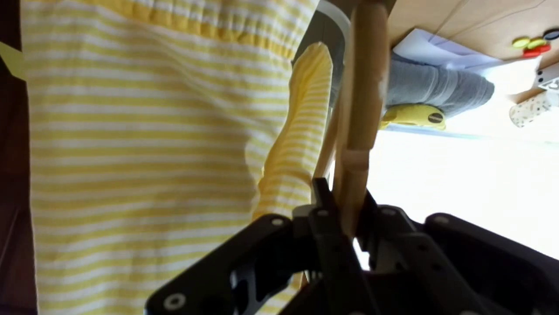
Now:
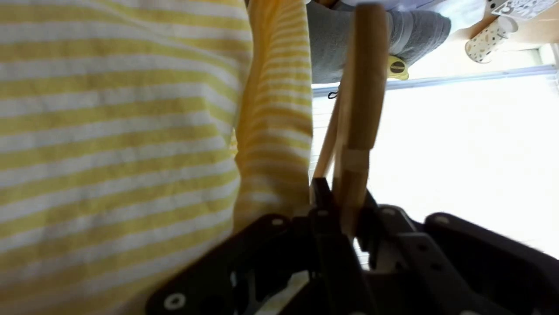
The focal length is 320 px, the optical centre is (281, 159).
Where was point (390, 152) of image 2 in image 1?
[413, 193]
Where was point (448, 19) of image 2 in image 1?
[492, 84]
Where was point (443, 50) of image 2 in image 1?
[485, 110]
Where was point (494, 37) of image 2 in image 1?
[539, 108]
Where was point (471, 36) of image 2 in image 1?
[517, 102]
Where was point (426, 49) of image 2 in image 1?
[465, 107]
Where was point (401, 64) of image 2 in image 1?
[440, 115]
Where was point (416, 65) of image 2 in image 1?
[454, 119]
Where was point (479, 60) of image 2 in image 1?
[521, 126]
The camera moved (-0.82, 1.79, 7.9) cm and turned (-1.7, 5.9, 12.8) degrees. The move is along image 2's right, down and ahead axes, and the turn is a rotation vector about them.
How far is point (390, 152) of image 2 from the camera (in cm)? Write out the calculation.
In image 1: (413, 193)
Lens distortion: small
With the camera's turn undone = (413, 193) rotated by (1.7, -5.9, -12.8) degrees = (379, 157)
Parallax in x = 379 - 390 = -11 px
Pixels from centre = 379 - 281 = 98 px
Depth = (focal length * move right - pixels from centre * move ahead) / parallax = (320 * (-0.82) - 98 * 7.9) / (-11) = (-262.4 - 774.2) / (-11) = -1036.6 / (-11) = 94.2 cm
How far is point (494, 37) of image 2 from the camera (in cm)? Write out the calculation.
In image 1: (539, 108)
Lens distortion: small
With the camera's turn undone = (539, 108) rotated by (1.7, -5.9, -12.8) degrees = (473, 53)
Parallax in x = 473 - 494 = -21 px
Pixels from centre = 473 - 281 = 192 px
Depth = (focal length * move right - pixels from centre * move ahead) / parallax = (320 * (-0.82) - 192 * 7.9) / (-21) = (-262.4 - 1516.8) / (-21) = -1779.2 / (-21) = 84.7 cm
